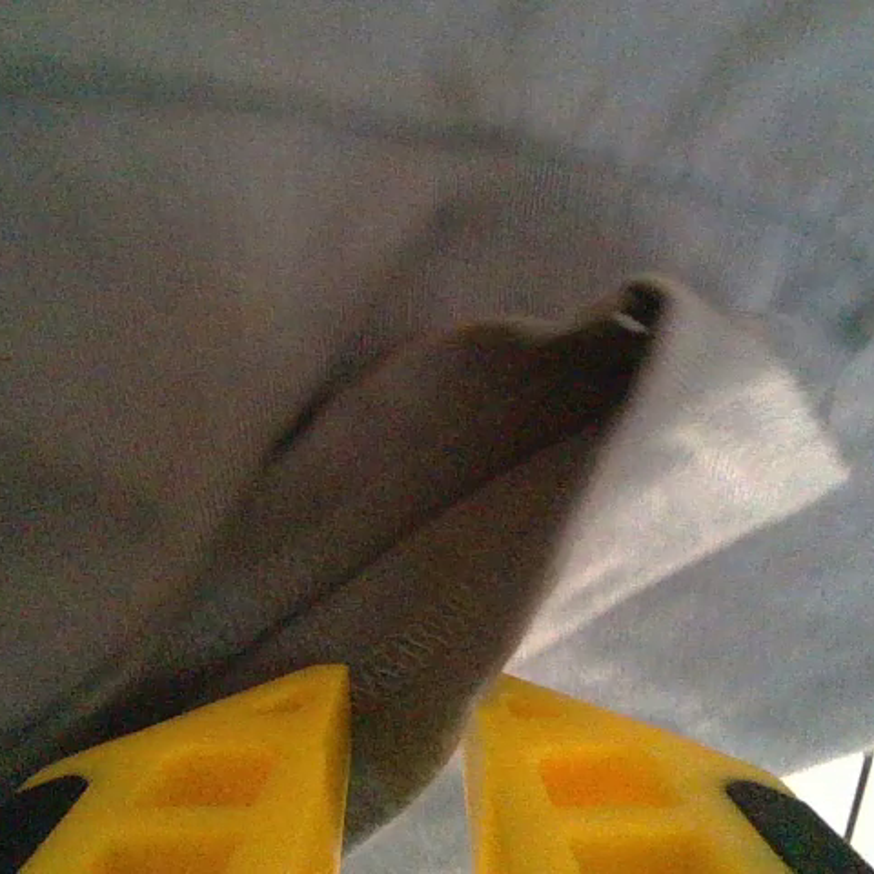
Q1. you need to point at the grey cloth at [126, 232] - up or down in your camera picture?
A1. Up, in the camera frame.

Q2. how much further forward from the gripper tips to the grey cloth at [126, 232]
Answer in centimetres.
A2. 1.9cm along the approach axis.

Q3. Is the grey cloth at [126, 232] leftward or rightward of the gripper?
A3. I'm going with left.

